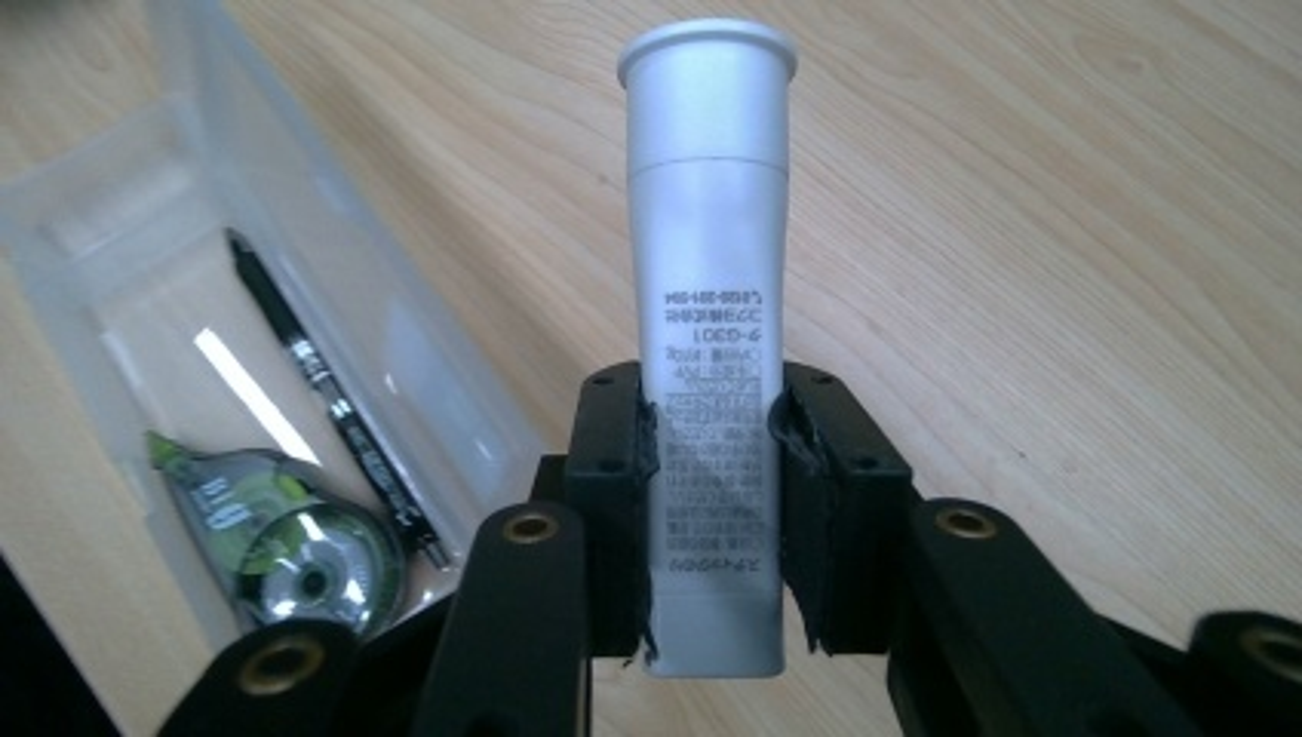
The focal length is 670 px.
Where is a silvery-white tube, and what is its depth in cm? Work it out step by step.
Position in the image: (707, 69)
Opposite edges: (643, 346), (781, 349)
Apparent span = √((781 - 643)² + (349 - 346)²) = 138 px
Real span ≈ 1.9 cm
Distance = focal length · real span / apparent span = 670 · 1.9 / 138 = 9.2 cm
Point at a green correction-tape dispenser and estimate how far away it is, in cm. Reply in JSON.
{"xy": [305, 557], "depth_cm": 20.0}
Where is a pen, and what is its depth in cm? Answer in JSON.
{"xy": [419, 532], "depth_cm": 21.4}
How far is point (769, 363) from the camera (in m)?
0.090
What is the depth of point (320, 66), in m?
0.270
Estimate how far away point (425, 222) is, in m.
0.248
